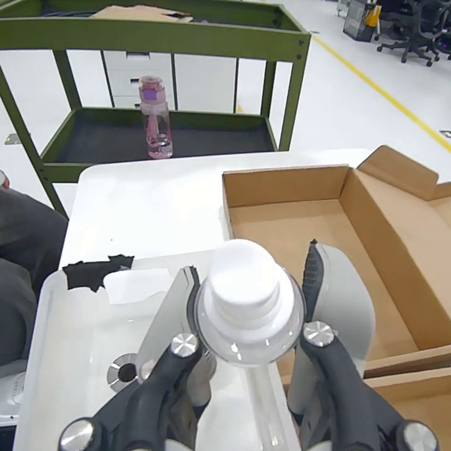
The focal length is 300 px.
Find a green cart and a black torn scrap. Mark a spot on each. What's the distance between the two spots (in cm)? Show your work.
Green cart: at (135, 36), depth ≈ 55.9 cm
Black torn scrap: at (95, 270), depth ≈ 29.4 cm
Difference across the image ≈ 46.5 cm
Depth difference = 55.9 - 29.4 = 26.5 cm
Straight-line distance = sqrt(difference across the image^2 + depth difference^2) = sqrt(46.5^2 + 26.5^2) = 53.5 cm
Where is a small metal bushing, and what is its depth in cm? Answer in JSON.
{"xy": [125, 370], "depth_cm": 28.3}
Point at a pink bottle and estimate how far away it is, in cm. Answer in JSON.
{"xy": [154, 118], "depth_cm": 81.7}
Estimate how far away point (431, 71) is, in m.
3.252
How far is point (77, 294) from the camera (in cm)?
31.1
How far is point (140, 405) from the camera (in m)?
0.071
